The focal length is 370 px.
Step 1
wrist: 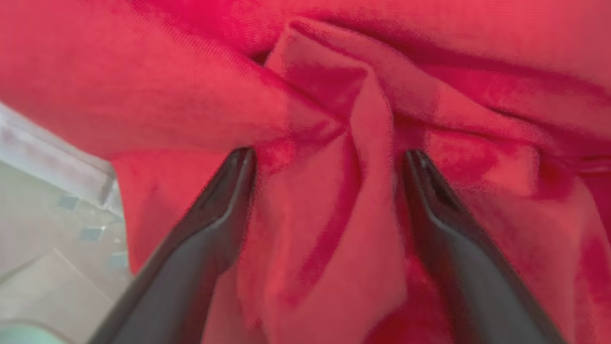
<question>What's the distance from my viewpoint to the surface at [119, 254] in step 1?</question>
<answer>~11.4 cm</answer>
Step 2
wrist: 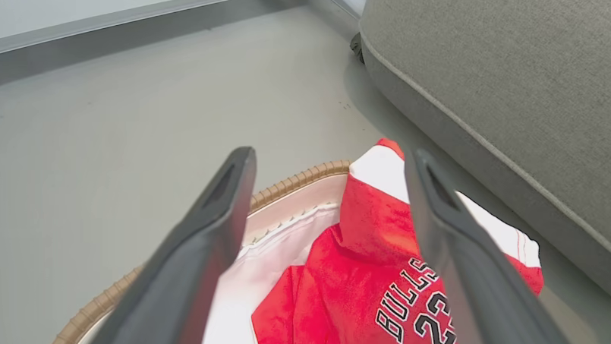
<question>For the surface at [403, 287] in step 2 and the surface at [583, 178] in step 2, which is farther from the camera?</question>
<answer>the surface at [583, 178] in step 2</answer>
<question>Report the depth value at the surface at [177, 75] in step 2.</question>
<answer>~55.1 cm</answer>
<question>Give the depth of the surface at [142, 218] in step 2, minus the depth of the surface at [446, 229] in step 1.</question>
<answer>34.1 cm</answer>
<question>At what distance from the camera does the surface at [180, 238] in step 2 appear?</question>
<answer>~7.7 cm</answer>
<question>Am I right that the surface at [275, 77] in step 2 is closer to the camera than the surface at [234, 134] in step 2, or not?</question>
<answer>no</answer>
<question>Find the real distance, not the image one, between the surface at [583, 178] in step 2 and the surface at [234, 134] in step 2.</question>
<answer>~40.1 cm</answer>
